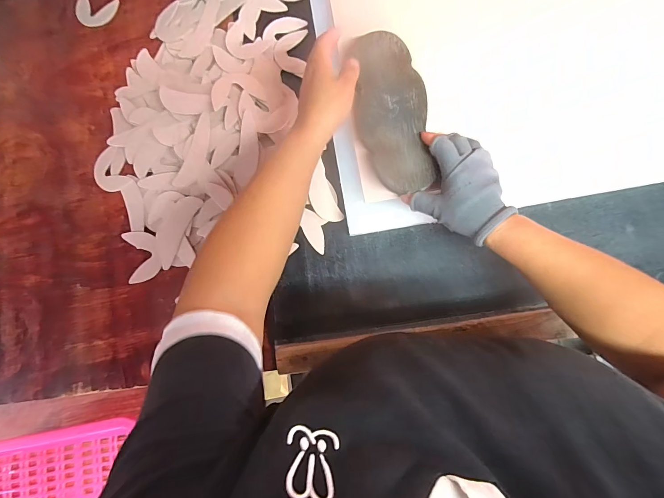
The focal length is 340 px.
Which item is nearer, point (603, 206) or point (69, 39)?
point (603, 206)

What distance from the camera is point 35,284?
0.48 metres

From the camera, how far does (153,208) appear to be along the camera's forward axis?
48.1 centimetres

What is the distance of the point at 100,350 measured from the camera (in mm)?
459

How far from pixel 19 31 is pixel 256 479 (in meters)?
0.79

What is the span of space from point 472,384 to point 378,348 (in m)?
0.07

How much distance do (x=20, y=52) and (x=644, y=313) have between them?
35.49 inches

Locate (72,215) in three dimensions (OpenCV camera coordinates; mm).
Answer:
(-384, -50, 497)

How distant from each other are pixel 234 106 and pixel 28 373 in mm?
474

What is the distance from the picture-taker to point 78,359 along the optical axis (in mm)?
463

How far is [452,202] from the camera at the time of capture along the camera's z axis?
0.37m

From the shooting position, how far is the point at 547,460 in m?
0.17

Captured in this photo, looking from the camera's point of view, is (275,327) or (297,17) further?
(297,17)

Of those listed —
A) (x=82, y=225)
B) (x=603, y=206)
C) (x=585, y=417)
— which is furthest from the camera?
(x=82, y=225)

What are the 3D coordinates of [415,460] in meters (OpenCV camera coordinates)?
(0.043, 0.111, 0.177)

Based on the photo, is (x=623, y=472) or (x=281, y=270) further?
(x=281, y=270)

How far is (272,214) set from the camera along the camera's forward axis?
0.32m

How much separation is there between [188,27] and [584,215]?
62.0cm

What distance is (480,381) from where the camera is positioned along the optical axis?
0.714ft

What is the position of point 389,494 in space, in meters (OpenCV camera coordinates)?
(0.028, 0.120, 0.164)

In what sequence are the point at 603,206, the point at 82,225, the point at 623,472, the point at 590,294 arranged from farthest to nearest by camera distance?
1. the point at 82,225
2. the point at 603,206
3. the point at 590,294
4. the point at 623,472

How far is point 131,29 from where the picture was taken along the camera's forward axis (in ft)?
1.78

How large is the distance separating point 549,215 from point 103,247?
0.61 metres
